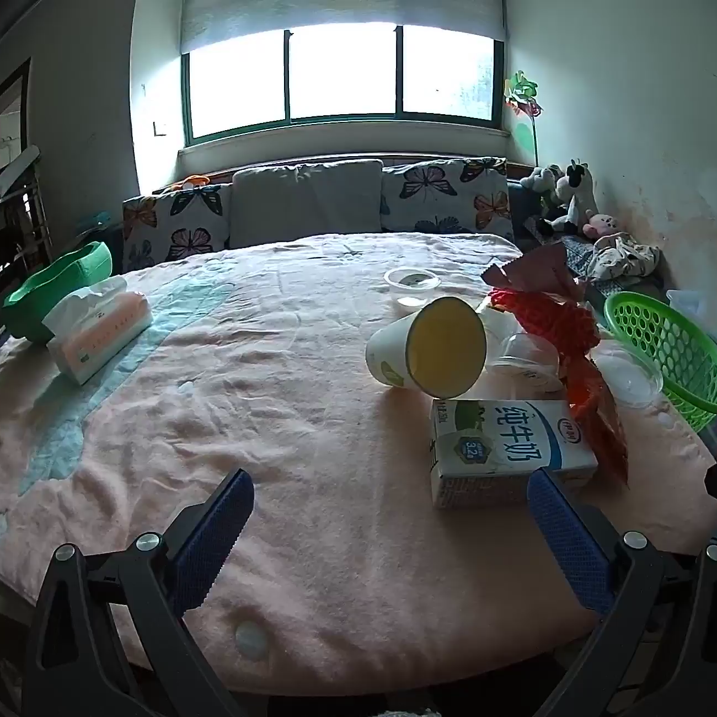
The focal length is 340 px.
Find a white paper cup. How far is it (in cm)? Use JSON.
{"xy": [433, 349], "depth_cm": 23.6}
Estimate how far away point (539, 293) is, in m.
0.275
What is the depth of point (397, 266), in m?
0.520
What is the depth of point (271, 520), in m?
0.201
